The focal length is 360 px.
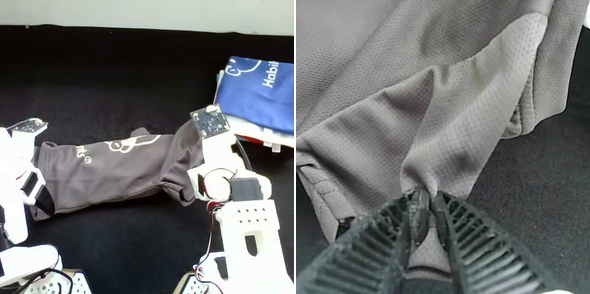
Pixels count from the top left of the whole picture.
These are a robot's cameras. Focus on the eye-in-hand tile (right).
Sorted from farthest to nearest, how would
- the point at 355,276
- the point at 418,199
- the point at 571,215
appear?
the point at 571,215 → the point at 418,199 → the point at 355,276

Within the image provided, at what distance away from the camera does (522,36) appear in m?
0.136

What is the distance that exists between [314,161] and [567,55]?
0.121 metres

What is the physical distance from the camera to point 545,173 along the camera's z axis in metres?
0.225

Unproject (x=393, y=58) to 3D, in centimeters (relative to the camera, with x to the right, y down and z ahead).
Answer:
(-2.2, -3.9, 16.0)

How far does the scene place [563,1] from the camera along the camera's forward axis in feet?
0.492

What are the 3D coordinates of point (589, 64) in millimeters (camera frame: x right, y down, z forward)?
(94, -53, 231)

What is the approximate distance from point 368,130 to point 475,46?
5.9 centimetres

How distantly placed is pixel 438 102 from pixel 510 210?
102 mm

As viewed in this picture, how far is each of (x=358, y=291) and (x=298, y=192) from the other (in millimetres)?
139

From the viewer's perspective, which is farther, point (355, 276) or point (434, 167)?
point (434, 167)

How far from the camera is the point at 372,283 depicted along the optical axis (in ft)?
0.293

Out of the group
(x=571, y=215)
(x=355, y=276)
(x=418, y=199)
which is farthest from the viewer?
(x=571, y=215)

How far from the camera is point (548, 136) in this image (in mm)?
227

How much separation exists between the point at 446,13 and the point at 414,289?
15.3 cm

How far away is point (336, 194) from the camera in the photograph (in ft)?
0.524

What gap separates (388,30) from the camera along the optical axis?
16.1 centimetres

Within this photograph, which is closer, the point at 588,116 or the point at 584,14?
the point at 584,14

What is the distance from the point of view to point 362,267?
0.093 meters

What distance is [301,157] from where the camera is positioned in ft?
0.527

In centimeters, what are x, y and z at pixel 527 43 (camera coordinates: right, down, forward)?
(3.2, -3.9, 13.5)

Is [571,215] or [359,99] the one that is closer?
[359,99]

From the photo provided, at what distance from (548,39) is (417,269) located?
108 mm
